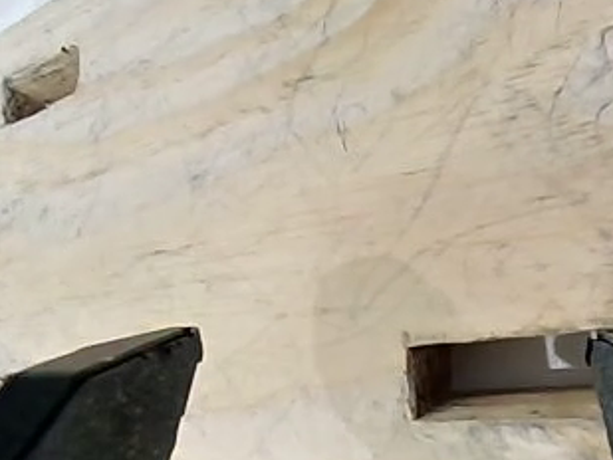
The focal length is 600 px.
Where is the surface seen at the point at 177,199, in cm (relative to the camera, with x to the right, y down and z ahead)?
(-3.1, -0.7, 16.0)

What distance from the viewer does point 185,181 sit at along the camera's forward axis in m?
0.160

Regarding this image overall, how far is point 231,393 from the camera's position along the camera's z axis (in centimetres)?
13.8

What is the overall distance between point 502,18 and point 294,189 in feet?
0.180

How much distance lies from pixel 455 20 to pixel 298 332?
0.231 ft

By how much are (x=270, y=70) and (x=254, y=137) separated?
1.6 centimetres

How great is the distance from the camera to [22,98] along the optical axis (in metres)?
0.224

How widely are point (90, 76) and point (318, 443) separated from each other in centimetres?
12.7

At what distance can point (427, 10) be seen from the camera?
126 millimetres

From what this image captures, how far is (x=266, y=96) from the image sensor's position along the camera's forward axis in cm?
14.8

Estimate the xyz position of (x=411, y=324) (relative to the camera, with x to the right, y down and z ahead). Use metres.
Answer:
(0.020, 0.018, 0.114)

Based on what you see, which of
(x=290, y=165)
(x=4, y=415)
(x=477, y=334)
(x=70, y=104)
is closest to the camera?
(x=4, y=415)

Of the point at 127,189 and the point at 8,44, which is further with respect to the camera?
the point at 8,44

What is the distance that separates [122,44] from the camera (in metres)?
0.185

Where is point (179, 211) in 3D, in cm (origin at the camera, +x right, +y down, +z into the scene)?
(-3.1, -0.4, 15.9)

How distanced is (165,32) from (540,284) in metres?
0.121

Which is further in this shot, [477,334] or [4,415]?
[477,334]

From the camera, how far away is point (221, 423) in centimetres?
13.8

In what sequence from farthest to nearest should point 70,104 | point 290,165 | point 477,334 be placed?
point 70,104
point 290,165
point 477,334

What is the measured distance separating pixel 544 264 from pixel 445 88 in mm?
41

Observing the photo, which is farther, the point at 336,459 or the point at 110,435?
the point at 336,459

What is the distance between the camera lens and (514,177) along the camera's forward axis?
107 millimetres

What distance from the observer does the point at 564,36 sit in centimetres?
10.7
